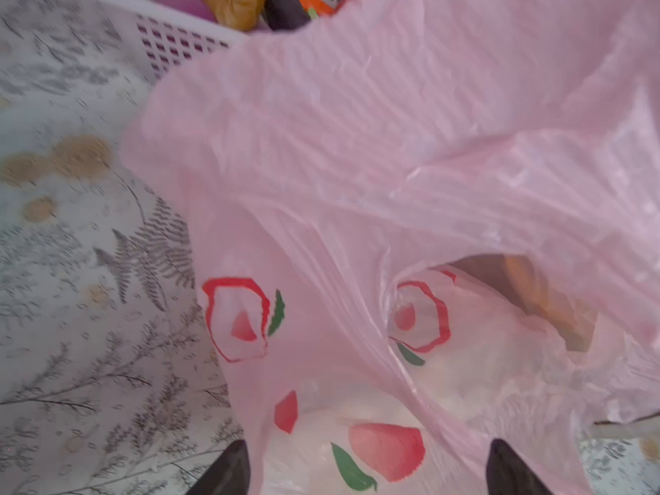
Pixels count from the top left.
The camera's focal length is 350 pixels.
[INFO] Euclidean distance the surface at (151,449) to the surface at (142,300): 10.2 cm
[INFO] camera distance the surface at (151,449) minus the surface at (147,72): -11.4 cm
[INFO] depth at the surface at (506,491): 7.1 cm
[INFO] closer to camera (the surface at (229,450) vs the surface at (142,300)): the surface at (229,450)
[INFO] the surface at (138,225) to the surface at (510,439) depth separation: 5.2 cm
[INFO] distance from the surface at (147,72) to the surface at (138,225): 14.8 cm
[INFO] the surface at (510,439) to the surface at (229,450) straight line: 26.7 cm
